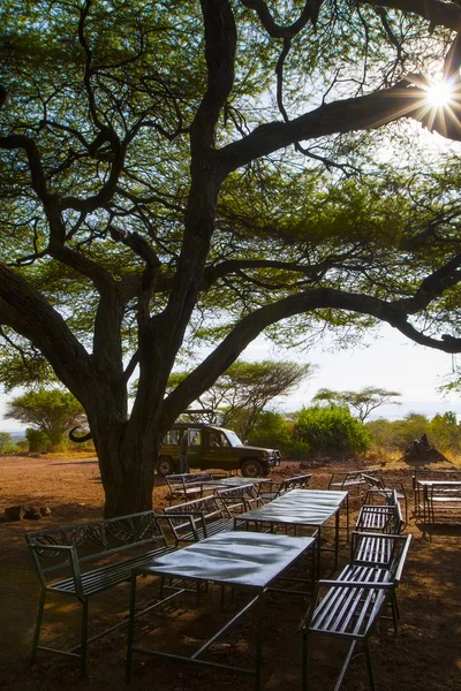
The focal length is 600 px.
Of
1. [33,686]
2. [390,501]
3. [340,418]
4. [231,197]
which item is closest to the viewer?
[33,686]

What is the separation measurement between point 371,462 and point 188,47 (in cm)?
1727

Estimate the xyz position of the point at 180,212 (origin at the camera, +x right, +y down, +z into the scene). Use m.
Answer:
(-0.92, -2.45, 11.10)

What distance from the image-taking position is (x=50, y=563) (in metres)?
6.84

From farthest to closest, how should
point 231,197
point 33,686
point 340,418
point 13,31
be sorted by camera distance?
point 340,418 → point 231,197 → point 13,31 → point 33,686

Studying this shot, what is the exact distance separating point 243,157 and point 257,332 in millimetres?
2400

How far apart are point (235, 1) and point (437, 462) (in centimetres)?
1707

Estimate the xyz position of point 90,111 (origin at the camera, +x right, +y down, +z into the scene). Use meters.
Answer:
(-2.10, -3.52, 9.06)

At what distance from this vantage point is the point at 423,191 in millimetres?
9977

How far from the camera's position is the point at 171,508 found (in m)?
6.01

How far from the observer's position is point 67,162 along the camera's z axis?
32.4 ft

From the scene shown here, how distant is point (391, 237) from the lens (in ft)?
32.5

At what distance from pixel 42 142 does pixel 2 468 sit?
15124 millimetres

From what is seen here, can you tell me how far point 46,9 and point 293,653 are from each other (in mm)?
8531

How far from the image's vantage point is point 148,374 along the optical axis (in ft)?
25.6

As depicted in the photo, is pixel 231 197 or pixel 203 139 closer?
pixel 203 139

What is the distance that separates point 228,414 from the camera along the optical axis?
3259cm

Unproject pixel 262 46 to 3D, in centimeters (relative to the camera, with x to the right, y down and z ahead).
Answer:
(49, -464, 937)

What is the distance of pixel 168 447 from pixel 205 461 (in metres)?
1.27

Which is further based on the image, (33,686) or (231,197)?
(231,197)

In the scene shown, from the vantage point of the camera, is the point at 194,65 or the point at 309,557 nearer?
the point at 309,557

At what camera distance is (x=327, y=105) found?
7.84 m

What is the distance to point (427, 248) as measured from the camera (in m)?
10.1
